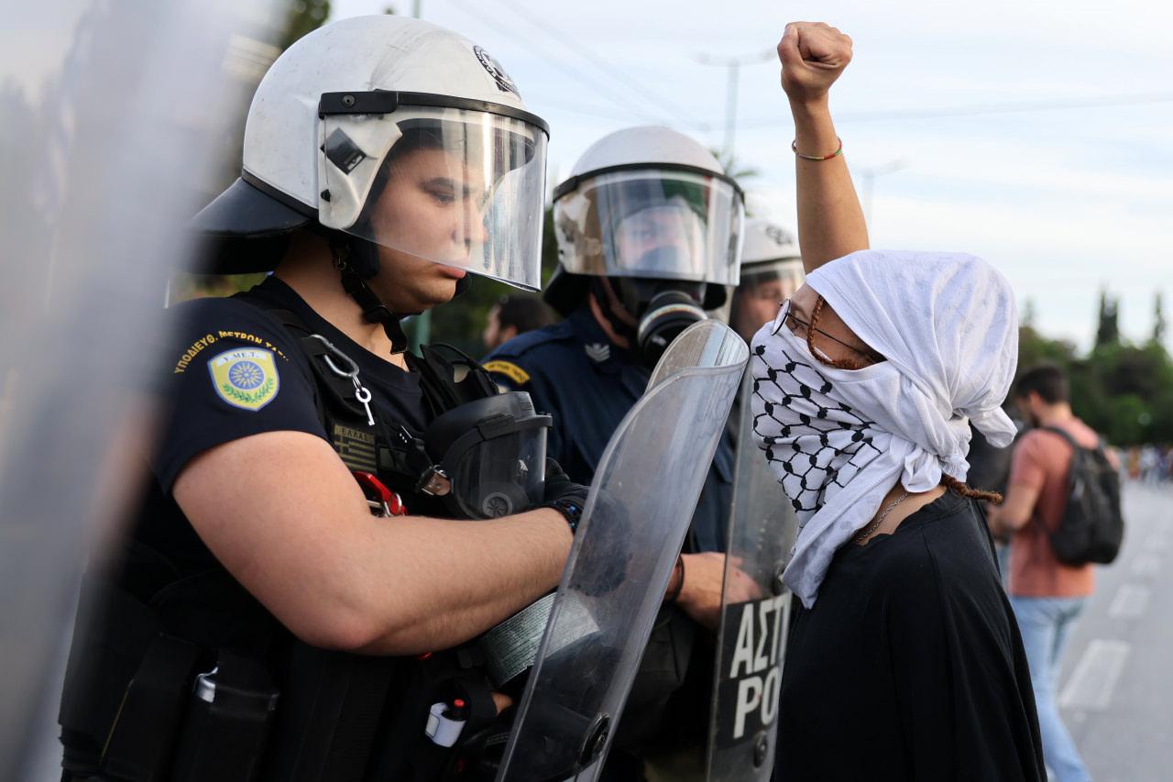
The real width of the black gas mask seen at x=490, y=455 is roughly 0.15m.
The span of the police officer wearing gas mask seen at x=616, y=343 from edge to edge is 0.42m.
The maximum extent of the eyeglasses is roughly 0.14m.
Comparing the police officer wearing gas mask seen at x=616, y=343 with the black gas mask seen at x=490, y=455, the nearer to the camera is the black gas mask.
